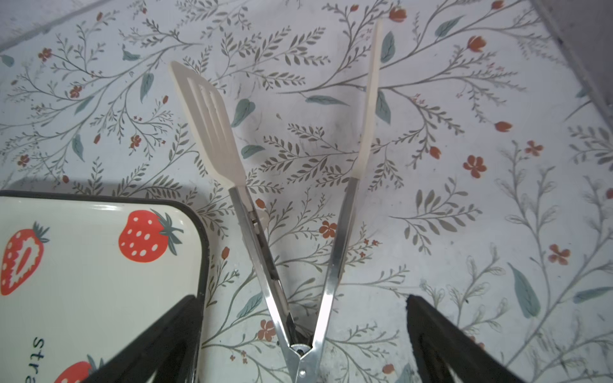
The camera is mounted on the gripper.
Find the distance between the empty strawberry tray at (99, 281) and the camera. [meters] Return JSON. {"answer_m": 0.196}
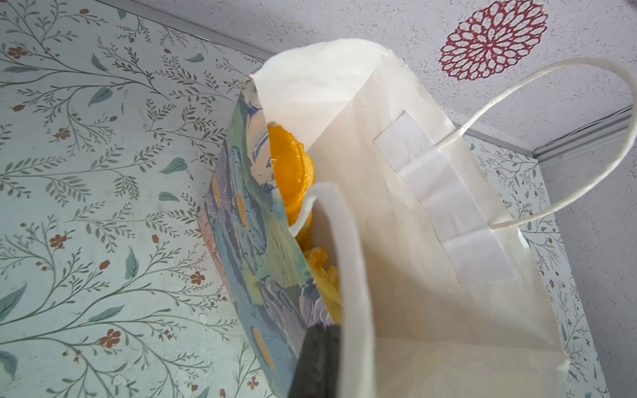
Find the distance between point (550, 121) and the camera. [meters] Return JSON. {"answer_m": 0.692}
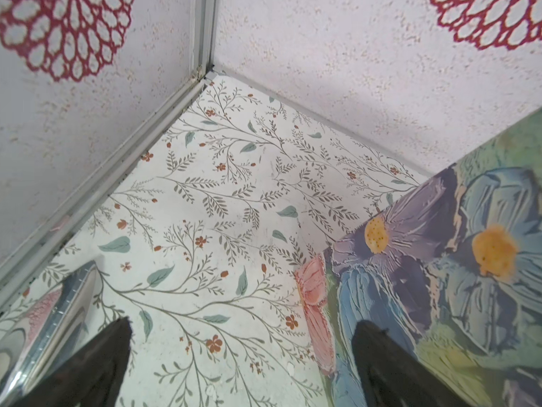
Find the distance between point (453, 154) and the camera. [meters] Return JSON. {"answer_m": 0.485}
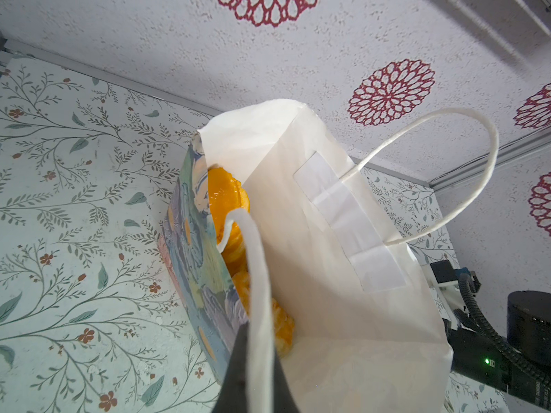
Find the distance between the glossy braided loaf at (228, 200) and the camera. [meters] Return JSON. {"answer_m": 0.225}
